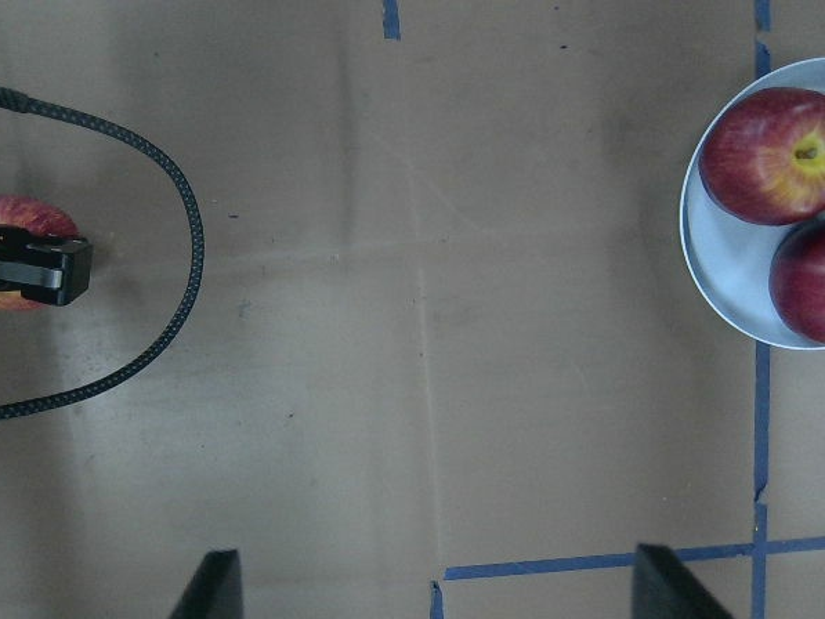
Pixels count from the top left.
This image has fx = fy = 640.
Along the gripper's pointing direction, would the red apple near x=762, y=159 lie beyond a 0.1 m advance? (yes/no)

yes

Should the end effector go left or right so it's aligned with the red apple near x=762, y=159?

Right, no doubt.

